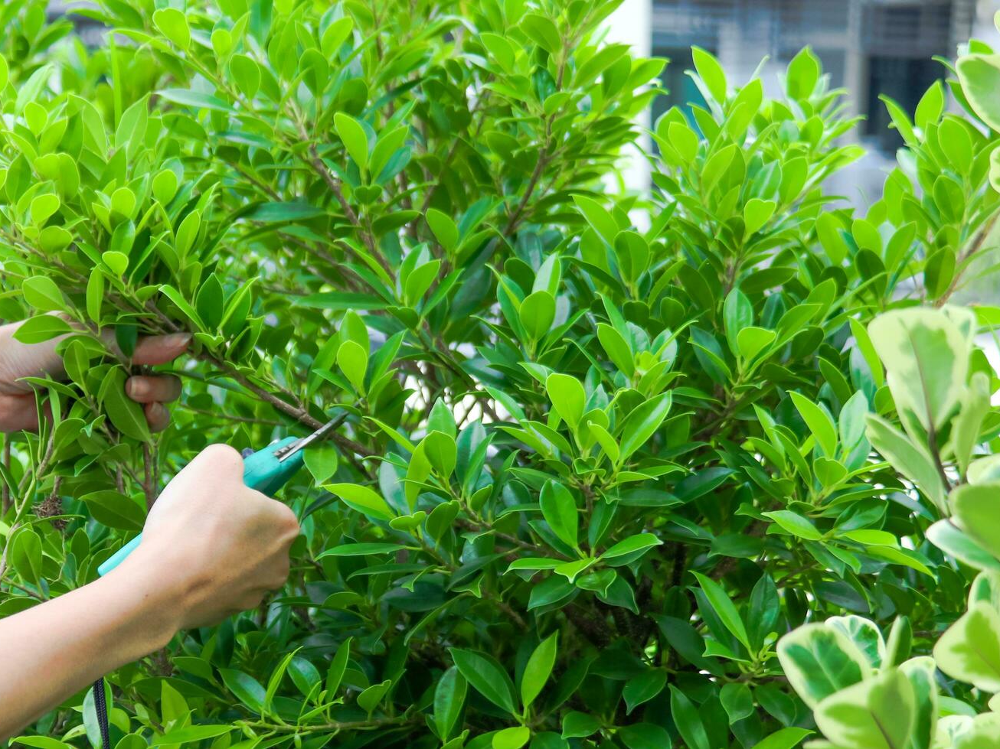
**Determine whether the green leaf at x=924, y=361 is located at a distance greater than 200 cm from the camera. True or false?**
False

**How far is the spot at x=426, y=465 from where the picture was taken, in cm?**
Around 113.5 cm

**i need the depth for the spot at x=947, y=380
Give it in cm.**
Around 78.8 cm

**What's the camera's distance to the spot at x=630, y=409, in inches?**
Around 46.0 in

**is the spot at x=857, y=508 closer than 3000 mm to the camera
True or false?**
True

